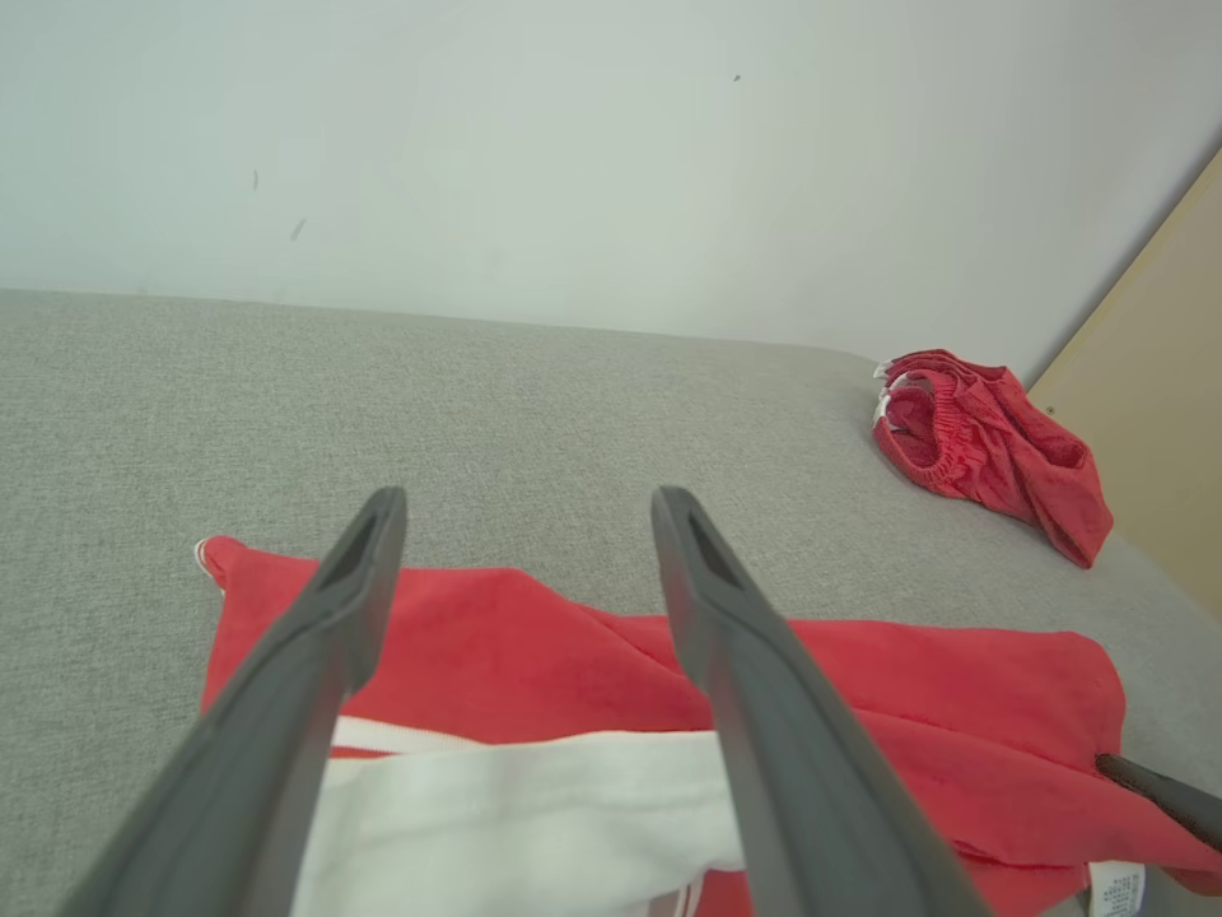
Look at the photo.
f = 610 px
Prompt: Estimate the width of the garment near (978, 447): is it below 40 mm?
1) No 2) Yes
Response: 1

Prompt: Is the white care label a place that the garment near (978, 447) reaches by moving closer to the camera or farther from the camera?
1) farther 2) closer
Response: 2

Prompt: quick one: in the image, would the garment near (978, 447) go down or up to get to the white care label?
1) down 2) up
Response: 1

